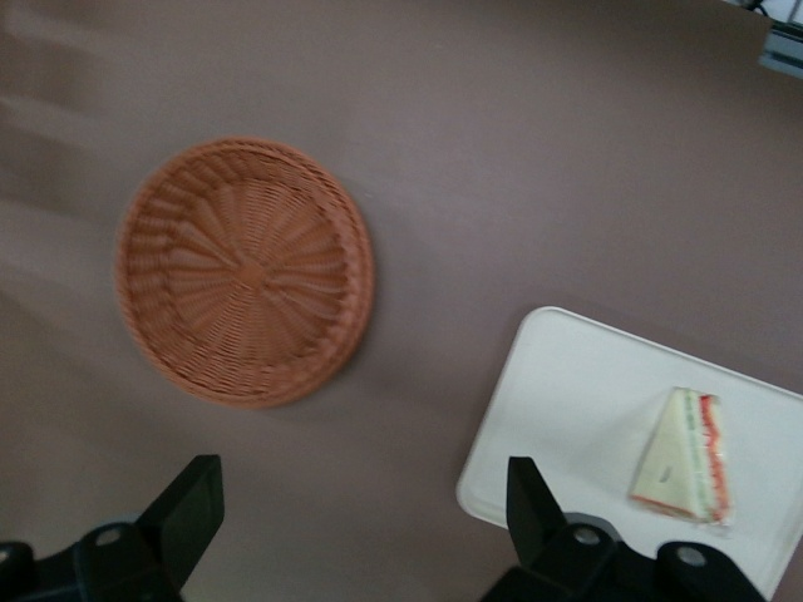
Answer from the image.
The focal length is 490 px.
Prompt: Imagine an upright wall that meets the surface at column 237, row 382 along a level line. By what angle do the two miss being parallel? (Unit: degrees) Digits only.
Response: 40

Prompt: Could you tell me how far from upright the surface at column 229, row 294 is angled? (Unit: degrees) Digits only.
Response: 89

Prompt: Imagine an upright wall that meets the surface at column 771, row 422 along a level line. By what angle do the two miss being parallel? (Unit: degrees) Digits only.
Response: 89

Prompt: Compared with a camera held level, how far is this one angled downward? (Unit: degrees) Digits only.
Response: 84

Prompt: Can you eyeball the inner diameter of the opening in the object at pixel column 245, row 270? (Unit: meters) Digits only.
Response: 0.274

